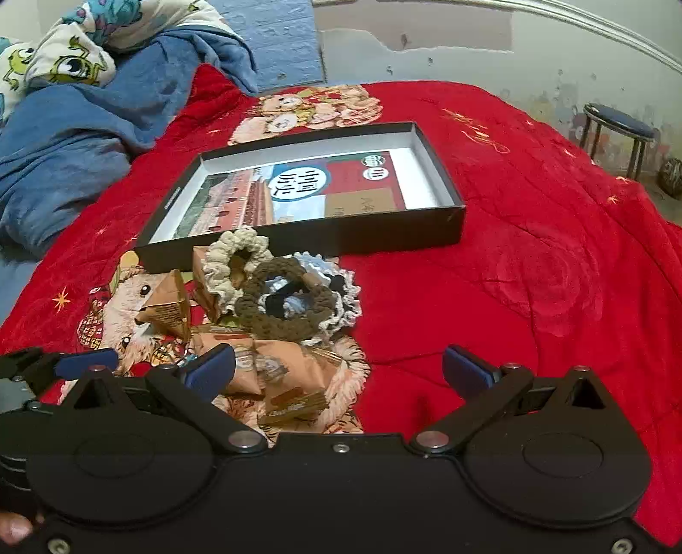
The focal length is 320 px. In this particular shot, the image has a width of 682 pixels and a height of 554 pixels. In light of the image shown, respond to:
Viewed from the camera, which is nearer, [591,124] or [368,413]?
[368,413]

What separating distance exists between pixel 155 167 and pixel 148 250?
1.103ft

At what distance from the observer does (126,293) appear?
0.288m

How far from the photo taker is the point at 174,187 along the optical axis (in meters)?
0.367

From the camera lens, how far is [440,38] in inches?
33.48

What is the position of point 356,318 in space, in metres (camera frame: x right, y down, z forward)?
(0.011, 0.028, 0.218)

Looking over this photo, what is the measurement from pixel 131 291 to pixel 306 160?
11.04 inches

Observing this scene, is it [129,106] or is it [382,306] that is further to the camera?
[129,106]

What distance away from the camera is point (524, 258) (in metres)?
0.253

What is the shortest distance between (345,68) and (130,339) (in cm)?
104.9

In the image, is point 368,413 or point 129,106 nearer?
point 368,413

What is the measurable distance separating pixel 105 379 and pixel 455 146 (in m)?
0.462

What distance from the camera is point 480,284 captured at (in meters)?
0.243

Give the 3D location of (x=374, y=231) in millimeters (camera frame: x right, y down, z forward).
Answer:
(28, -38, 268)

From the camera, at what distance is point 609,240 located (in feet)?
0.824

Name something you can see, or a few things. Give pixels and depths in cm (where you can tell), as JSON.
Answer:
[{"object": "cartoon pillow", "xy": [67, 62]}, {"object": "cream scrunchie", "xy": [235, 264], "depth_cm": 25.8}, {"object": "stool", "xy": [617, 127]}, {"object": "shallow black box", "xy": [376, 232], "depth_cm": 26.8}, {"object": "brown scrunchie", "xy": [286, 307], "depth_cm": 23.1}, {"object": "blue blanket", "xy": [84, 140], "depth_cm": 41.5}]

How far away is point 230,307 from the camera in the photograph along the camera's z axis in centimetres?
24.1

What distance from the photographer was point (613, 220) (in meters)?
0.270
